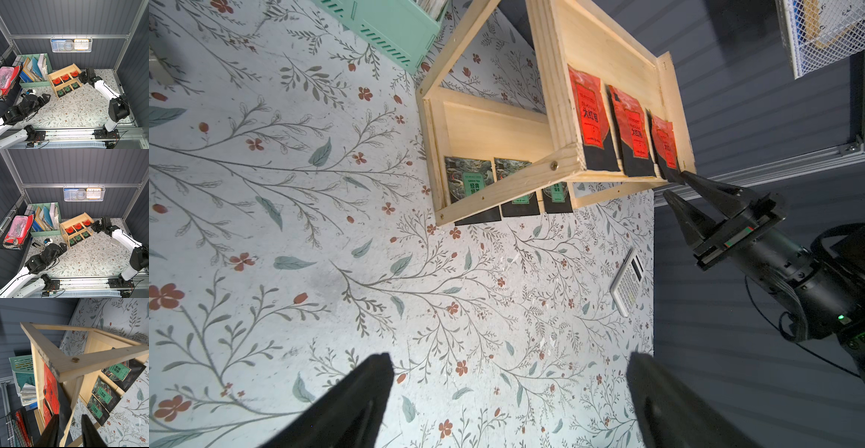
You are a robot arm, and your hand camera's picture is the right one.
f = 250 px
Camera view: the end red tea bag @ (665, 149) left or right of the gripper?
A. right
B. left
A. right
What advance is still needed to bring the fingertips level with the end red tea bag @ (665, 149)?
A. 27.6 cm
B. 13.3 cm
A. 27.6 cm
